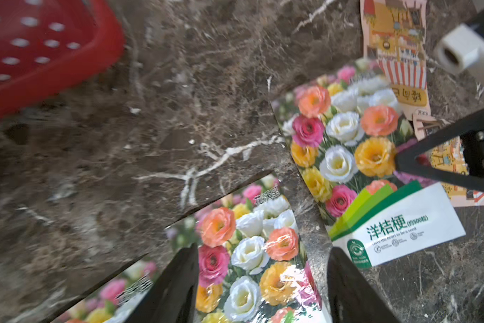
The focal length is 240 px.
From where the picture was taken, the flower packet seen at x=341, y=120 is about 24.2 centimeters away.
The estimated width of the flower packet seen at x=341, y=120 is 11.4 centimeters.
